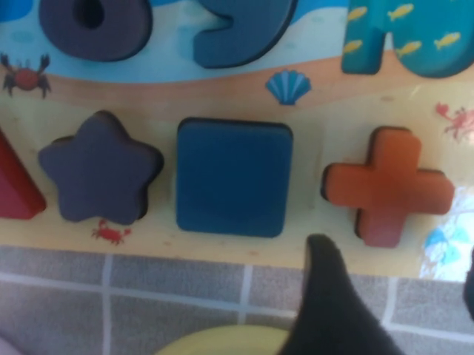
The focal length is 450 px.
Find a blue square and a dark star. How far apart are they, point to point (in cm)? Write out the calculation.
Blue square: pixel (234, 164), depth ≈ 13.0 cm
Dark star: pixel (102, 170), depth ≈ 13.4 cm
Offset across the image ≈ 3.9 cm
Depth offset = 13.4 - 13.0 = 0.4 cm
Straight-line distance = √(offset across the image² + depth offset²) = √(3.9² + 0.4²) = 3.9 cm
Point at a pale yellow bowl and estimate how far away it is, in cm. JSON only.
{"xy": [235, 339], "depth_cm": 14.5}
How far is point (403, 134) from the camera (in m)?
0.126
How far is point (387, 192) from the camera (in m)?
0.130
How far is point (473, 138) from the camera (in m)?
0.129
